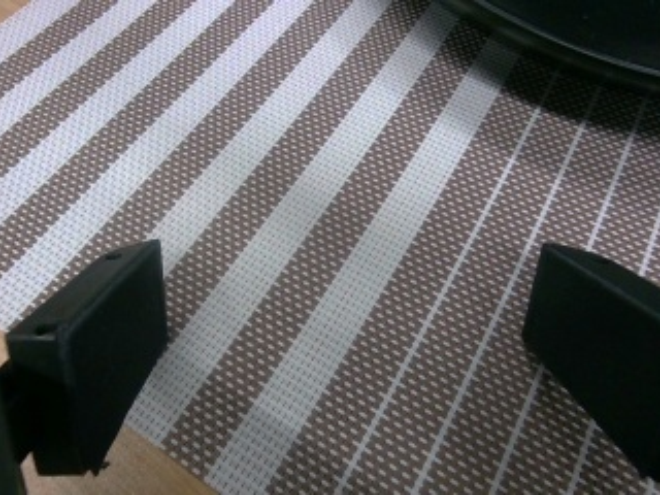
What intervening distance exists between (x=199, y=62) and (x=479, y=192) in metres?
0.091

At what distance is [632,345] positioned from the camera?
67 mm

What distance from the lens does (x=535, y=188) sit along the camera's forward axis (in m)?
0.120

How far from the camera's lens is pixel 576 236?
0.115 metres

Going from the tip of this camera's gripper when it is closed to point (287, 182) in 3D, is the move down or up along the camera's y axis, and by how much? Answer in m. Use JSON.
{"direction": "up", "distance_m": 0.023}

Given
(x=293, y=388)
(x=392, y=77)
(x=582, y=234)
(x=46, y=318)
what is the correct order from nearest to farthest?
(x=46, y=318), (x=293, y=388), (x=582, y=234), (x=392, y=77)

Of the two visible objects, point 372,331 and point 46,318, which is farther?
point 372,331

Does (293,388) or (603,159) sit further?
(603,159)

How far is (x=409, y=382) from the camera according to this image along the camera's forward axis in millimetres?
97

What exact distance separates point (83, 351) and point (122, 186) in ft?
0.219

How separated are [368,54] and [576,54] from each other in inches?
2.25

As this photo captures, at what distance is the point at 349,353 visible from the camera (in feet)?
0.325

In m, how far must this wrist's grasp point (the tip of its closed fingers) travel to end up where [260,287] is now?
0.020

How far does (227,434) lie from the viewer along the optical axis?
3.55 inches

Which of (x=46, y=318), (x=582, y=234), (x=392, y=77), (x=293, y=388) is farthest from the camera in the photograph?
(x=392, y=77)

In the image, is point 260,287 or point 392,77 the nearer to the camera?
point 260,287

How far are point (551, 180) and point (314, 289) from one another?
0.229 ft

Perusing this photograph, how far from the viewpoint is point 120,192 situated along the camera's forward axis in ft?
0.374

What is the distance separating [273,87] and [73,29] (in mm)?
71

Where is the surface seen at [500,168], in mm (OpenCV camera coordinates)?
(45, -21, 123)

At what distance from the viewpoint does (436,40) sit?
144 mm

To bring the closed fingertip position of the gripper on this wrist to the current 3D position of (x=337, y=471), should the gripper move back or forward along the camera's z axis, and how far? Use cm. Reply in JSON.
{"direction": "back", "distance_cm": 2.4}

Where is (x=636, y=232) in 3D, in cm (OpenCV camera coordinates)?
(7.6, -0.4, 11.6)

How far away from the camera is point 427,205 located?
11.7 cm

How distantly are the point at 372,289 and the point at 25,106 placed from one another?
0.114m

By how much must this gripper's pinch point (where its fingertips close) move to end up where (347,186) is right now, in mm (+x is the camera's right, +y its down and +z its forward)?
(3, -22, 5)

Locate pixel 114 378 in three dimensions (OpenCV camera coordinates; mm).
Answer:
(-34, 20, 68)
